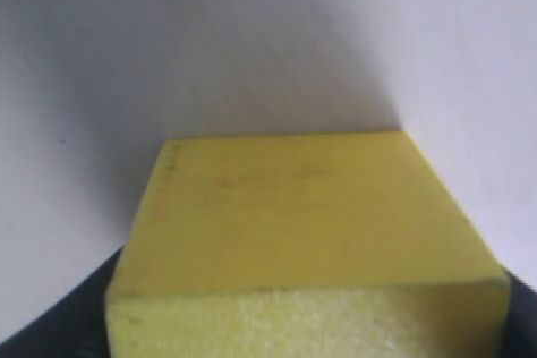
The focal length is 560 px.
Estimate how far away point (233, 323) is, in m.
0.080
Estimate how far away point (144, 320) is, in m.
0.077
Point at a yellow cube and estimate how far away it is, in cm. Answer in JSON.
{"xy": [304, 279], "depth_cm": 7.9}
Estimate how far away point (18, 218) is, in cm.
14.2
